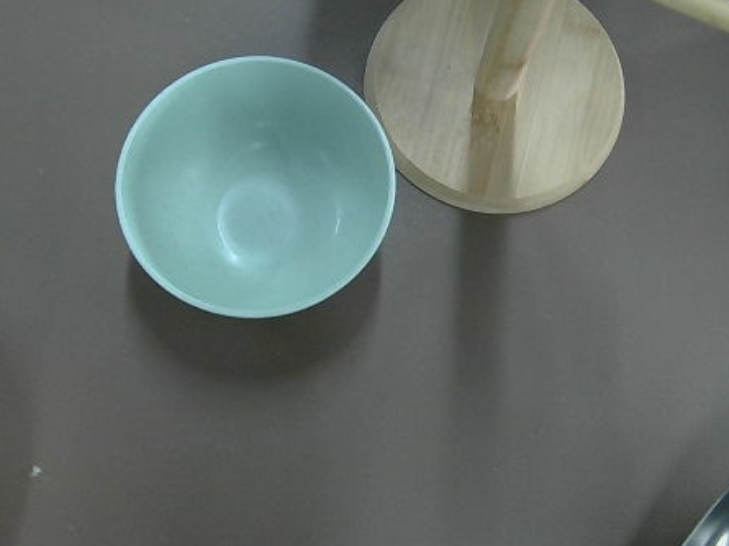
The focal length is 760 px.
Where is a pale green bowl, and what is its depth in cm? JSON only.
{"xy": [258, 163], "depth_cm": 41.2}
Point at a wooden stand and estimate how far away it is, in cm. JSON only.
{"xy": [493, 77], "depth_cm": 40.8}
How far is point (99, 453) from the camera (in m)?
0.39
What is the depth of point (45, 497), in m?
0.38
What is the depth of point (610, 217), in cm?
42.6
